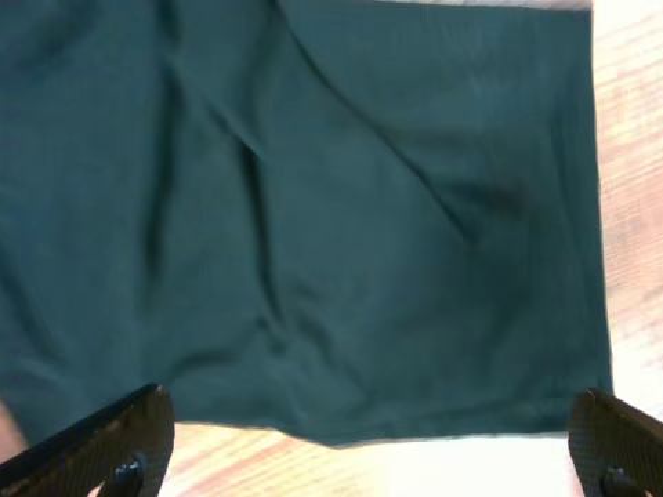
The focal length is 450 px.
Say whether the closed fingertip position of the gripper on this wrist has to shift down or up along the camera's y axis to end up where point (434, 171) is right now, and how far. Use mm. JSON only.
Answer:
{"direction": "up", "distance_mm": 86}

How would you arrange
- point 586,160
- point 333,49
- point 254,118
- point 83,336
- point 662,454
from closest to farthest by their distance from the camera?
point 662,454 → point 586,160 → point 333,49 → point 254,118 → point 83,336

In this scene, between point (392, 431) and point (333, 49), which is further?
point (392, 431)

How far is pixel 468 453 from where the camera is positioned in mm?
330

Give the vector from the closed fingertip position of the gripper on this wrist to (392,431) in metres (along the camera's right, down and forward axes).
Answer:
(0.040, 0.107, 0.249)

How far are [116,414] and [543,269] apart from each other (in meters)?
0.275

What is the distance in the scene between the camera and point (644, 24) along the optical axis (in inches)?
9.66

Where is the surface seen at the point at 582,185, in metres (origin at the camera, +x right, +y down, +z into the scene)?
(0.160, -0.040, 0.271)

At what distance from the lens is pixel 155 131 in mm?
349

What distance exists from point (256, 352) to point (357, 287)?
0.101 m

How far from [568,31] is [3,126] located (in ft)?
1.416

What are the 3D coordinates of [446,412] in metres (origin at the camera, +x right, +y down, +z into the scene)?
(0.087, 0.123, 0.329)

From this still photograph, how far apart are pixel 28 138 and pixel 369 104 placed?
0.930ft

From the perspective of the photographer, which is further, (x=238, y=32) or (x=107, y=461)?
(x=238, y=32)

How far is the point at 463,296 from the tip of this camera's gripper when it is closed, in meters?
0.229

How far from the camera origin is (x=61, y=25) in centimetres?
35.3

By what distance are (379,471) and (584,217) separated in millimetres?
248

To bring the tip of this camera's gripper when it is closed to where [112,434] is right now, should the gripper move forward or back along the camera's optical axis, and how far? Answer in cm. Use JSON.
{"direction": "back", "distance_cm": 1.8}

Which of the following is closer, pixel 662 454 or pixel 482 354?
pixel 662 454

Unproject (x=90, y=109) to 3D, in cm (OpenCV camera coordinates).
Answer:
(-18.5, -10.7, 36.1)

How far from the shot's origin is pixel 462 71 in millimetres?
279

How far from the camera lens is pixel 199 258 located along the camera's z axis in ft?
1.181

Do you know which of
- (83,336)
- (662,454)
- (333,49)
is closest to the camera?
(662,454)

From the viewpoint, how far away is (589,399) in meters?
0.084

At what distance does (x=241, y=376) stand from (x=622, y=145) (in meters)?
0.323

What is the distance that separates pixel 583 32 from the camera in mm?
255

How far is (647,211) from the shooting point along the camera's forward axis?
0.264 m
